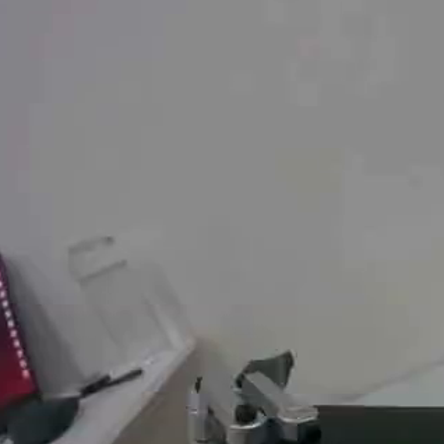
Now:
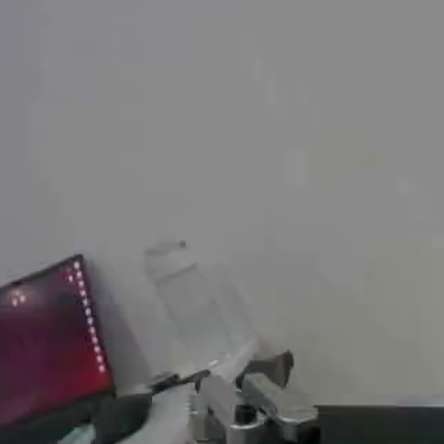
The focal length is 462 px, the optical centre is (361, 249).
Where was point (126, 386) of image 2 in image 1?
[52, 390]
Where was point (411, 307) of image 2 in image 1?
[349, 298]
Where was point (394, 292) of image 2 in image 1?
[332, 283]
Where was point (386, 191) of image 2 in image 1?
[321, 183]
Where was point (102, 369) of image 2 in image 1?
[26, 374]
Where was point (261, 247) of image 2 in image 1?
[195, 242]
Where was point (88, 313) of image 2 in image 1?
[9, 315]
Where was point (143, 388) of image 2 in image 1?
[70, 392]
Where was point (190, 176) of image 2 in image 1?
[117, 169]
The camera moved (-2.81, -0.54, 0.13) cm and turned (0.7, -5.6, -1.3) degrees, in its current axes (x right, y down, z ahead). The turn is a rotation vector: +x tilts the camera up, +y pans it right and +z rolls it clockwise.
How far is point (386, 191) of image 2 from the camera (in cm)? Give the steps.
Same point in image 1: (321, 183)
Lens distortion: small
Corrected for the turn = (321, 183) rotated by (-0.7, 5.6, 1.3) degrees = (368, 189)
Shift in x = 368 - 386 = -18 px
Pixels from centre = 368 - 361 = 7 px
Depth = (focal length * move right - pixels from centre * move ahead) / shift = (462 * (-2.81) - 7 * 0.13) / (-18) = (-1298.22 - 0.91) / (-18) = -1299.13 / (-18) = 72.2 cm
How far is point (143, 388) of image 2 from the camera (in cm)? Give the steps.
Same point in image 1: (70, 392)
Lens distortion: small
Corrected for the turn = (70, 392) rotated by (-0.7, 5.6, 1.3) degrees = (126, 384)
Shift in x = 126 - 143 = -17 px
Pixels from centre = 126 - 361 = -235 px
Depth = (focal length * move right - pixels from centre * move ahead) / shift = (462 * (-2.81) - (-235) * 0.13) / (-17) = (-1298.22 - (-30.55)) / (-17) = -1267.67 / (-17) = 74.6 cm
